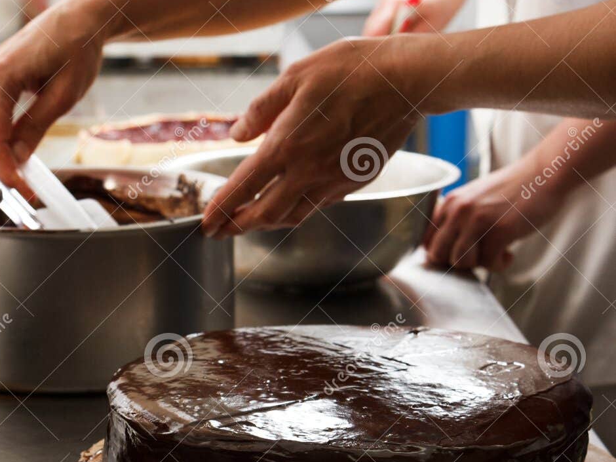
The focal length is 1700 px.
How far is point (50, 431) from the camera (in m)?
0.997
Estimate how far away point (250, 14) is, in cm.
122.9
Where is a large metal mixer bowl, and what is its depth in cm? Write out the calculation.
Location: (341, 227)
Edge pixels: (235, 249), (459, 176)
Span in the image = √((459 − 235)² + (249 − 176)²) = 236 px
Actual span ≈ 16.9 cm
Distance from the camera = focal length × actual span / span in the image = 1700 × 16.9 / 236 = 121.7 cm
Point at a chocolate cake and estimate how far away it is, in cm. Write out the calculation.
Location: (343, 440)
Edge pixels: (107, 436), (586, 440)
Span in the image = √((586 − 107)² + (440 − 436)²) = 479 px
Actual span ≈ 24.4 cm
Distance from the camera = focal length × actual span / span in the image = 1700 × 24.4 / 479 = 86.6 cm
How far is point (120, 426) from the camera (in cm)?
88.5
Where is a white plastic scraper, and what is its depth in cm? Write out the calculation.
Location: (62, 201)
Edge pixels: (19, 167), (117, 226)
Span in the image = √((117 − 19)² + (226 − 167)²) = 114 px
Actual span ≈ 7.2 cm
Distance from the camera = focal length × actual span / span in the image = 1700 × 7.2 / 114 = 107.4 cm
